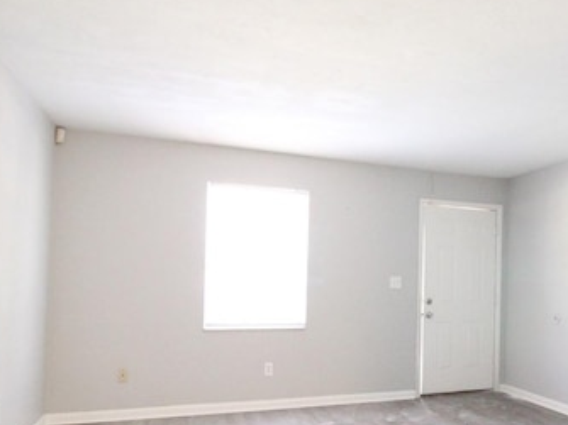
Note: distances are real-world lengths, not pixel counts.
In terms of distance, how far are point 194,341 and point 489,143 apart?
10.3ft

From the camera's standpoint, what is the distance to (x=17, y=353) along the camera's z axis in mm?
3613

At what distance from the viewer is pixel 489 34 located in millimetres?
2365

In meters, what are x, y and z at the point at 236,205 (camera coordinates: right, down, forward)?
(-0.41, -0.04, 4.92)

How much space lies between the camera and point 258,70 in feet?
9.98

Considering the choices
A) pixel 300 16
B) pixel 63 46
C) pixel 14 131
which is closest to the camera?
pixel 300 16

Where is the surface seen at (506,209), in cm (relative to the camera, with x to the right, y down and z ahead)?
(257, -5, 537)

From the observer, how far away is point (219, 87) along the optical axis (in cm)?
336

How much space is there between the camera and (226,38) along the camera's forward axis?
106 inches

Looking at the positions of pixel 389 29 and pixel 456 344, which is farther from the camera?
pixel 456 344

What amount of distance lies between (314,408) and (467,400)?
162 cm

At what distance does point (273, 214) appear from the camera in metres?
4.97

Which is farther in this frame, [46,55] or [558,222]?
[558,222]

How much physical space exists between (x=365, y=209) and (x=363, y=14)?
292cm

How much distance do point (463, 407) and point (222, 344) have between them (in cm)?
242

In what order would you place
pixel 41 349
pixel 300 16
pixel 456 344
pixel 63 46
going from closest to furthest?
1. pixel 300 16
2. pixel 63 46
3. pixel 41 349
4. pixel 456 344

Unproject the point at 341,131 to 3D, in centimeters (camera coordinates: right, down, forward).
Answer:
(49, -65, 407)

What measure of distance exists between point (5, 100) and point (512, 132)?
3.43m

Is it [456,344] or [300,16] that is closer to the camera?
[300,16]

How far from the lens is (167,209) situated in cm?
472

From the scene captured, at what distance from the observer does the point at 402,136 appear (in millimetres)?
4084

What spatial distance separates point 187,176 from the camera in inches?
189

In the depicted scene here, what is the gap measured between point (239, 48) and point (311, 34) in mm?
426
